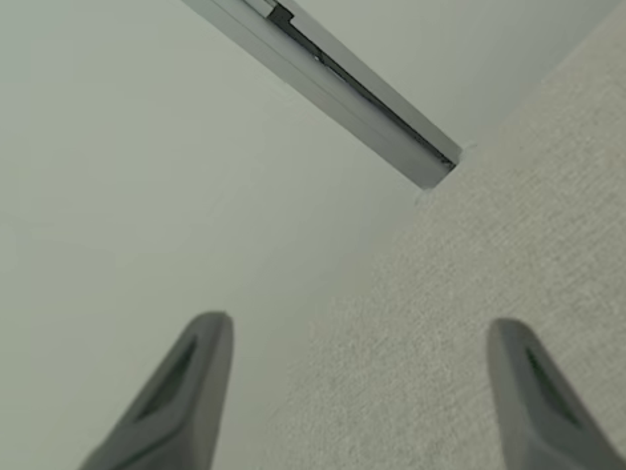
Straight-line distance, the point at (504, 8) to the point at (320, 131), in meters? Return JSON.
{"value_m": 0.218}
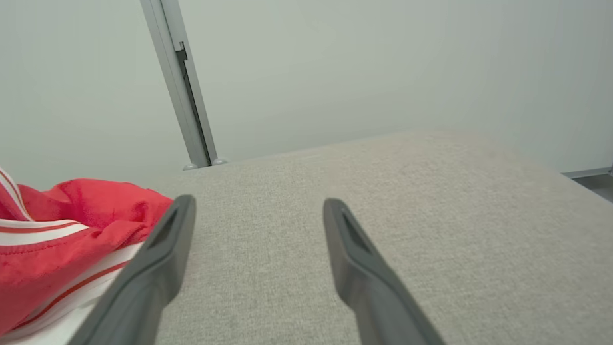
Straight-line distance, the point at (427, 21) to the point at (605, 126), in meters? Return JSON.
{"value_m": 0.524}
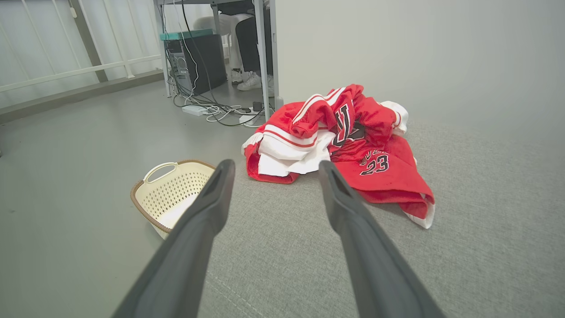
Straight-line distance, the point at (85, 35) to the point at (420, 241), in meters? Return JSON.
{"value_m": 3.117}
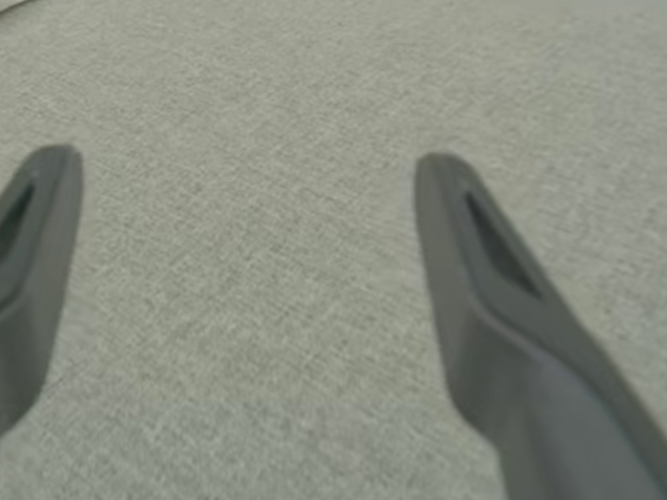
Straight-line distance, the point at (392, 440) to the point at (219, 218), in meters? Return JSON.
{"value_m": 0.092}
